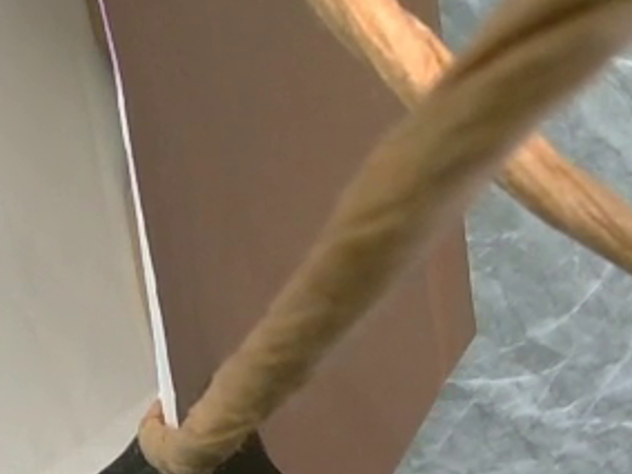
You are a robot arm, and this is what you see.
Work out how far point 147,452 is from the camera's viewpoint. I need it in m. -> 0.108m
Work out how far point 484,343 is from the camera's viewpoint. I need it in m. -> 0.397m
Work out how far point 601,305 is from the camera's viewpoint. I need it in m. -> 0.403m
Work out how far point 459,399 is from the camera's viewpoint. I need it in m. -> 0.398m
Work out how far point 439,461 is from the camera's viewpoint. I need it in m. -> 0.400m
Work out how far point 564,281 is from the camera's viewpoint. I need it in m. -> 0.399m
